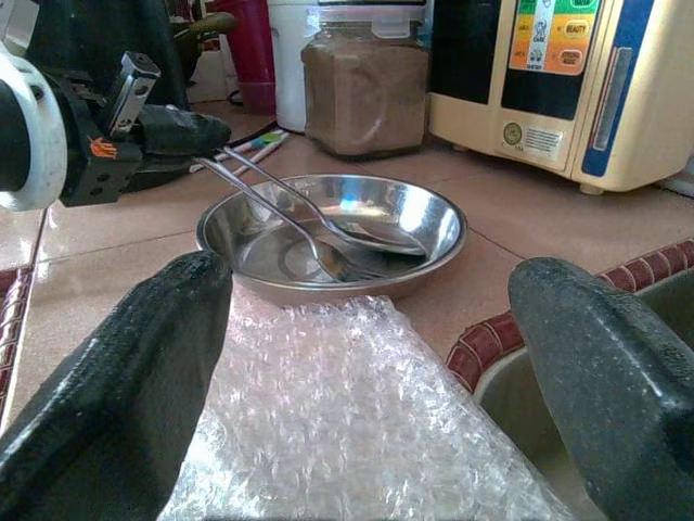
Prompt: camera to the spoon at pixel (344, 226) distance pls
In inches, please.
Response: 11.9 in

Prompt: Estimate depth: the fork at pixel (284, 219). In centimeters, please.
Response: 28.7 cm

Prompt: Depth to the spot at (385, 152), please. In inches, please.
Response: 18.0 in

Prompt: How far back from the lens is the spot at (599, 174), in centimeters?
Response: 32.4 cm

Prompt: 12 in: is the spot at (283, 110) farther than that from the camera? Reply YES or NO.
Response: YES

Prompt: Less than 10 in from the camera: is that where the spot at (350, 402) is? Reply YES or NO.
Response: YES

